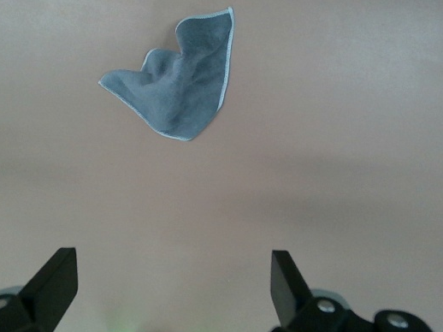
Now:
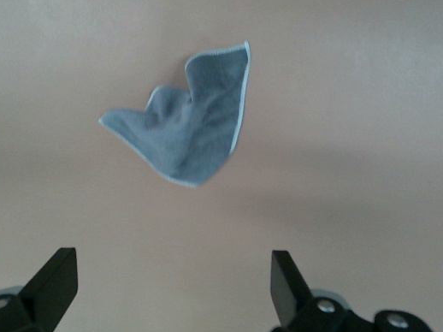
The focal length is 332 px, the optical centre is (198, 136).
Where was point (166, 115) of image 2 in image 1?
[159, 74]
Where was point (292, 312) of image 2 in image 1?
on the gripper
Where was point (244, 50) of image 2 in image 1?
[228, 14]
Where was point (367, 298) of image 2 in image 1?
[345, 242]
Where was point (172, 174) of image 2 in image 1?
[166, 130]
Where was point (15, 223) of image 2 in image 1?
[24, 180]
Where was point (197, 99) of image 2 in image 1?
[187, 56]
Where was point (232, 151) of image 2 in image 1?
[219, 107]
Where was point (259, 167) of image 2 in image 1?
[245, 122]
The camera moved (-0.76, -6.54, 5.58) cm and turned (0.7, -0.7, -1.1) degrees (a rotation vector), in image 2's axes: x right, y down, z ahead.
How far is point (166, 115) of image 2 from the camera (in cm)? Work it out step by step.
In image 1: (159, 74)
Lens distortion: small
Without the rotation = (159, 74) rotated by (-0.7, 0.7, 1.1) degrees = (164, 78)
Disparity in y = 78 − 115 = -37 px
Pixels from centre = 78 − 136 = -58 px
Depth = (focal length × move down − pixels from centre × move ahead) ÷ disparity = (332 × (-6.54) − (-58) × 5.58) ÷ (-37) = (-2171.28 − (-323.64)) ÷ (-37) = -1847.64 ÷ (-37) = 49.9 cm
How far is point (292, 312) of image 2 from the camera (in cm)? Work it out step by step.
In image 1: it moves with the camera, so can't triangulate
Depth ≈ 11.5 cm
